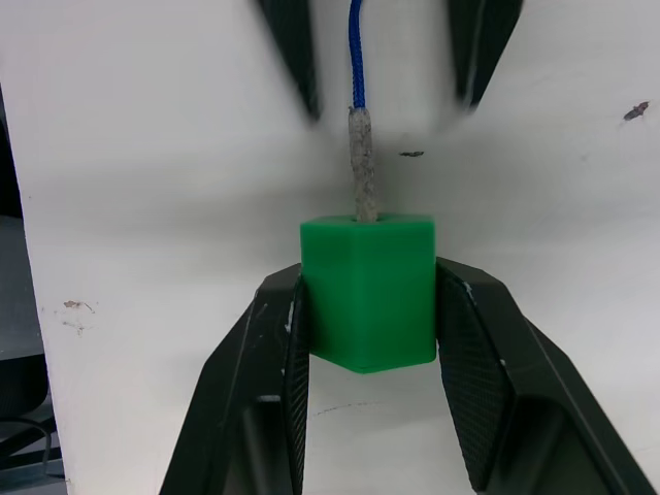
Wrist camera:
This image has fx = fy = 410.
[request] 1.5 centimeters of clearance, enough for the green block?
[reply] Nope
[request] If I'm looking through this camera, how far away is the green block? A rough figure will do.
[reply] About 8 centimeters
